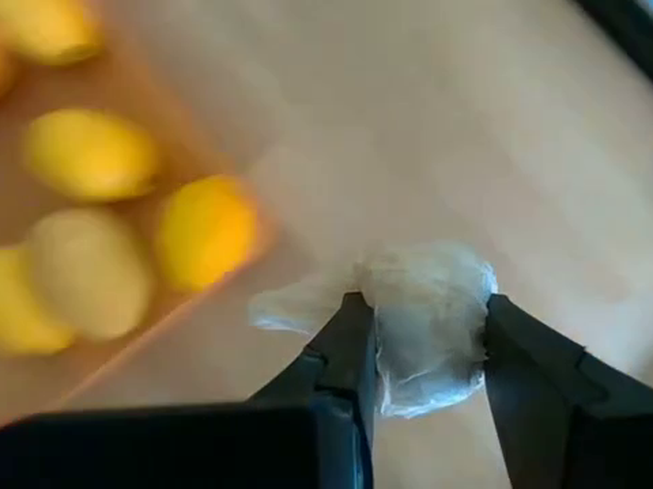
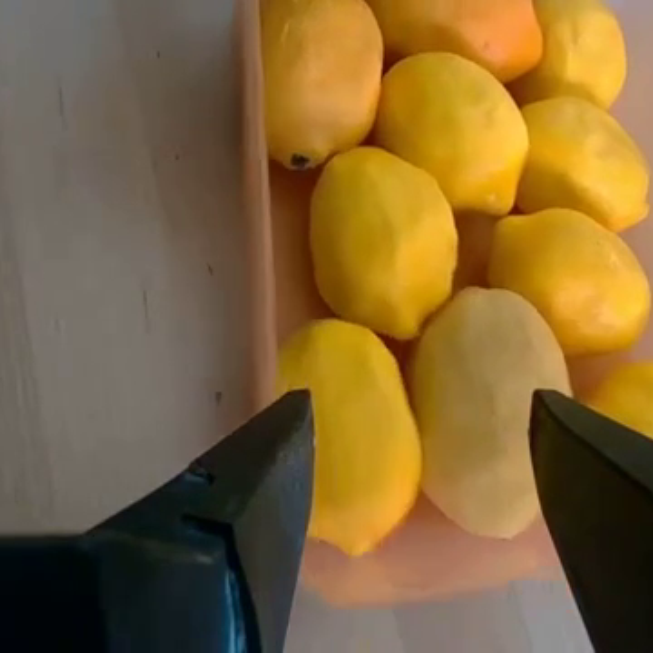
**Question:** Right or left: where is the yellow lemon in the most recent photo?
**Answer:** right

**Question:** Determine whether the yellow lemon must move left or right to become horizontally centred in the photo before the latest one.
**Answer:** right

